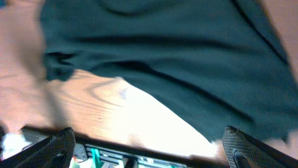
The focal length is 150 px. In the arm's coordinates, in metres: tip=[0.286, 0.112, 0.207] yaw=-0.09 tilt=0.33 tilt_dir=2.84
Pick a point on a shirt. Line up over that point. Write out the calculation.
Shirt: pixel (177, 55)
Going straight down, the gripper lands at: (185, 64)
Gap right in the picture ≈ -0.015 m
Gap up in the picture ≈ 0.015 m
Picture right, in the arm's axes = (cos(yaw), sin(yaw)) = (cos(-0.09), sin(-0.09)) = (0.996, -0.090)
Picture up, in the arm's axes = (-sin(yaw), cos(yaw)) = (0.090, 0.996)
Move = gap right × picture right + gap up × picture up = -0.015 × (0.996, -0.090) + 0.015 × (0.090, 0.996) = (-0.014, 0.016) m
Goal = tip + move = (0.286, 0.112) + (-0.014, 0.016) = (0.272, 0.128) m
Length of the move = √((-0.014)² + 0.016²) = 0.021 m
Already lined up (within 0.02 m)? 0.021 ≥ 0.02, so no
